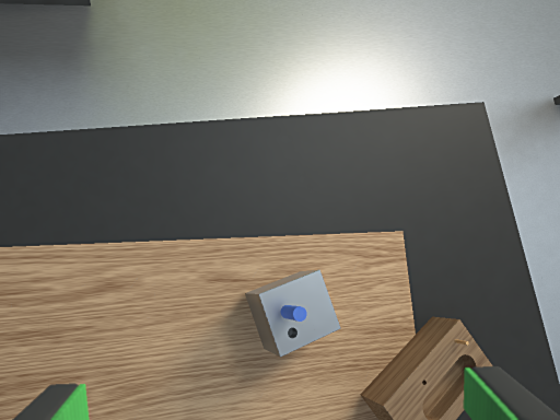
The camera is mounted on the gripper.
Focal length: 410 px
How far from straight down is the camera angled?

21 degrees

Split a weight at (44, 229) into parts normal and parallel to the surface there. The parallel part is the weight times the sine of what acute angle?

0 degrees

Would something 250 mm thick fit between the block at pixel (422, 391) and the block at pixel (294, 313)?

no

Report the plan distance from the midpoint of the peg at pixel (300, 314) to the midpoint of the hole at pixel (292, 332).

27 mm

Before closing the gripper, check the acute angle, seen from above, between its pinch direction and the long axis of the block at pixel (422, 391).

36 degrees

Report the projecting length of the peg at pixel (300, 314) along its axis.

45 mm

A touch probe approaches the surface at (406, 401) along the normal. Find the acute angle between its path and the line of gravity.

0 degrees

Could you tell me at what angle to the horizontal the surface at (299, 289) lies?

0 degrees

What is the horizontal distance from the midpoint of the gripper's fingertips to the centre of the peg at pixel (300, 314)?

136 mm

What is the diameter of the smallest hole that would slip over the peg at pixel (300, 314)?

17 mm

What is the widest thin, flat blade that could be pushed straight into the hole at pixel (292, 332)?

13 mm

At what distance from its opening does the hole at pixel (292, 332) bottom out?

18 mm

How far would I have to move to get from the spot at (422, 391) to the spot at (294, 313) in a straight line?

245 mm

